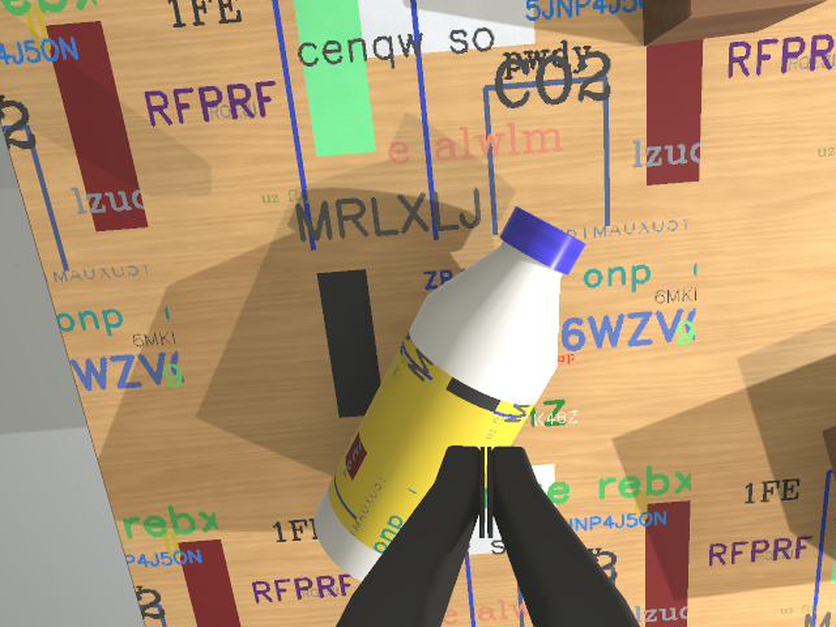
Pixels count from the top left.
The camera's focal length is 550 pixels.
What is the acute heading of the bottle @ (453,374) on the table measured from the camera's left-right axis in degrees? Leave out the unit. 64
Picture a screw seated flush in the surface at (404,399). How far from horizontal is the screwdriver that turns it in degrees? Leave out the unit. 45
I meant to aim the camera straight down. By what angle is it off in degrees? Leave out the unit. 16
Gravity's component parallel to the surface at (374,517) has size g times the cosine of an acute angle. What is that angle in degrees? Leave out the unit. 70
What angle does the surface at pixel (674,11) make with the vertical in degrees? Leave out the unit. 0
